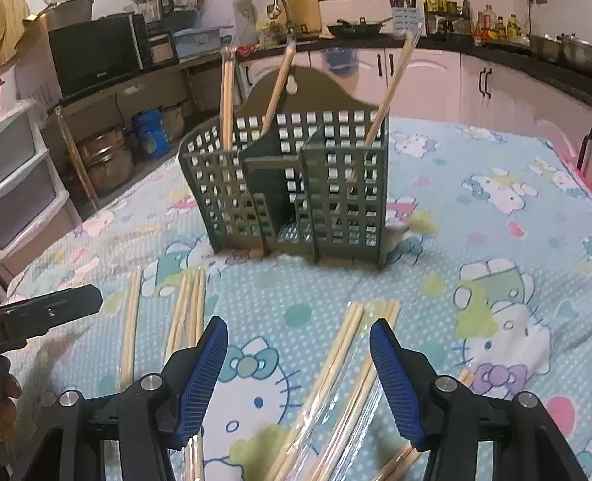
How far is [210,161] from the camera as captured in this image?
0.242 m

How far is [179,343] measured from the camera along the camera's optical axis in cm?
21.4

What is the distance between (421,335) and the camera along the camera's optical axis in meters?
0.189

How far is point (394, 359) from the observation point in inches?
3.48

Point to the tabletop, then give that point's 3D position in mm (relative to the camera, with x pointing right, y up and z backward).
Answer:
(520,233), at (236, 10, -249)

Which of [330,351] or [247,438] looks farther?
[330,351]

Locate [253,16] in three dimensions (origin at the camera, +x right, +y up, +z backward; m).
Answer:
(-0.317, 1.668, -1.737)

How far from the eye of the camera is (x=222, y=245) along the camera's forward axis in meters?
0.305

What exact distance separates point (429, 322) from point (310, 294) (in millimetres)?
96

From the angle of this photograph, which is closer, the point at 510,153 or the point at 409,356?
the point at 409,356

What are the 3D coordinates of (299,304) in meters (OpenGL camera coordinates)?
(0.002, -0.050, -0.232)

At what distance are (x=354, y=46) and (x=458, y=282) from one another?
5.030 feet

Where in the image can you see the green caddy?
(292, 184)

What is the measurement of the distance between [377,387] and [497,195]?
0.290 meters

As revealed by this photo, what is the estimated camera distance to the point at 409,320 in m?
0.201

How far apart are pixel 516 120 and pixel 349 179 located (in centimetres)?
86.2

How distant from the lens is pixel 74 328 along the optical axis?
236 mm

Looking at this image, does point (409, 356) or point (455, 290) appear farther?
point (455, 290)

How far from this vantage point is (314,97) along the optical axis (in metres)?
0.251
